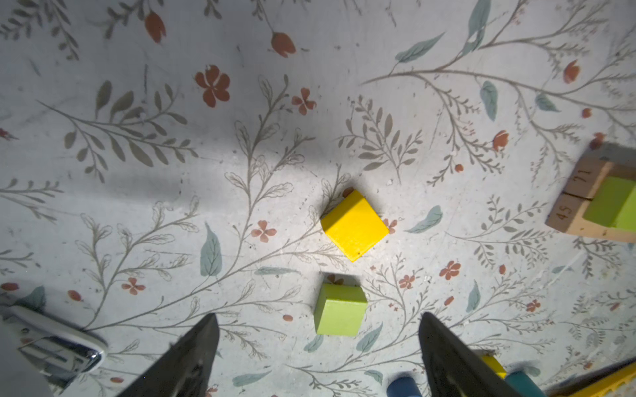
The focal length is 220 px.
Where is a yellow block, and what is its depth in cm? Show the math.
Pixel: (354, 228)
Endpoints: (336, 206), (372, 246)
Size in pixels = √((372 − 336)² + (246 − 206)²) = 54 px
Physical size ≈ 3.2 cm
Depth = focal length × physical size / size in pixels = 220 × 3.2 / 54 = 13.0 cm
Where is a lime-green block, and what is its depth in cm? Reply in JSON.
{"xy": [341, 306], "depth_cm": 15.1}
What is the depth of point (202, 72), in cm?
10.9
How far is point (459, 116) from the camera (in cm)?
13.6
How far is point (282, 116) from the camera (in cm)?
12.1
